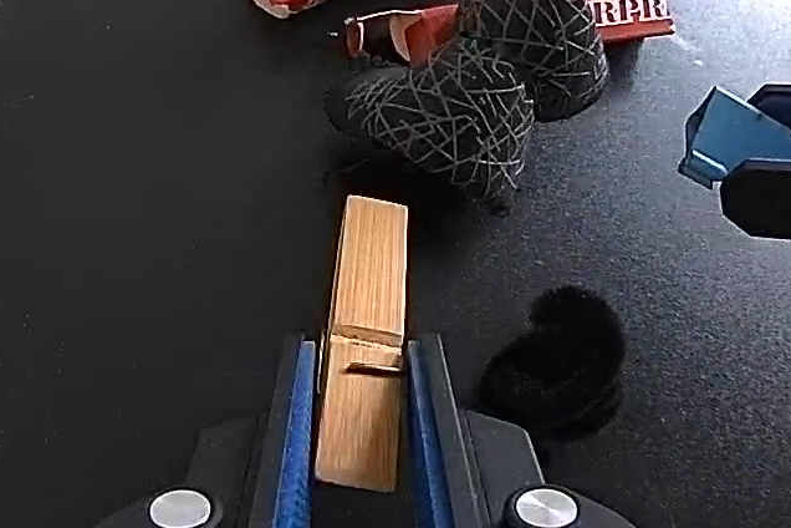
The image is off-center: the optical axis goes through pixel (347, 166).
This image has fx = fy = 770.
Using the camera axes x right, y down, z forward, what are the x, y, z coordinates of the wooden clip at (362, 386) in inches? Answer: [0.0, 1.3, 4.6]
